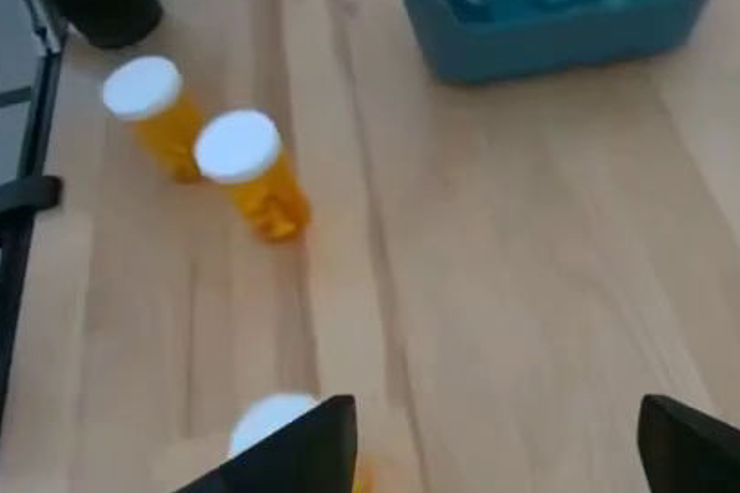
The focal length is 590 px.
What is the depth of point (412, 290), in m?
0.327
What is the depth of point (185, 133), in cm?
35.6
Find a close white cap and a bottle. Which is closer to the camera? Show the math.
Close white cap: pixel (144, 84), depth ~ 33.6 cm
Bottle: pixel (242, 158), depth ~ 30.0 cm
Comparison: 30.0 < 33.6
Closer to the camera: bottle
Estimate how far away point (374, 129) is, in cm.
38.6
